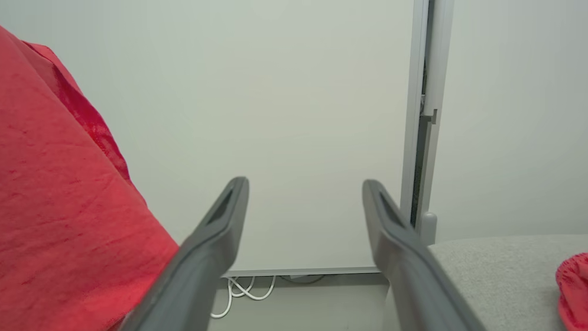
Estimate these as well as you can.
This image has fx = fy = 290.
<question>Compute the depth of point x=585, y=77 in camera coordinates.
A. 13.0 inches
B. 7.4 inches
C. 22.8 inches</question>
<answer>C</answer>
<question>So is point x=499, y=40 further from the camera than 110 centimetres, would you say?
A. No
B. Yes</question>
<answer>A</answer>
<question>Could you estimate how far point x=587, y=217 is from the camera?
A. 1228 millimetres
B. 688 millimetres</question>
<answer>B</answer>
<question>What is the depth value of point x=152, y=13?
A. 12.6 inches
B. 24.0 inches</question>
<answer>B</answer>
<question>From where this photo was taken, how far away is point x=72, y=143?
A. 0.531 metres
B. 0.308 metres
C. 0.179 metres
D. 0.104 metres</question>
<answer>C</answer>
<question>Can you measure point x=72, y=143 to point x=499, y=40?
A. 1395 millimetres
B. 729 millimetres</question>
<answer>B</answer>
